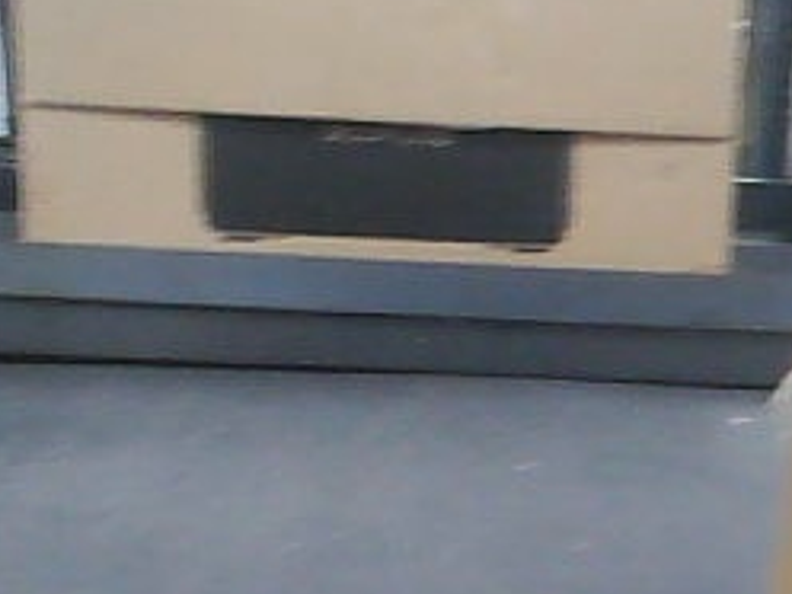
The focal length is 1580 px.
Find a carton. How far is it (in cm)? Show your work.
Location: (247, 78)
Opposite edges: (19, 64), (740, 100)
Apparent size = sqrt((740 - 19)^2 + (100 - 64)^2) = 722 px
Real size: about 44.7 cm
Distance = focal length * real size / apparent size = 1580 * 44.7 / 722 = 97.8 cm
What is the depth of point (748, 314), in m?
1.02
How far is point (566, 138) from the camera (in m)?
1.00
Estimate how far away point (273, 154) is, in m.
0.98
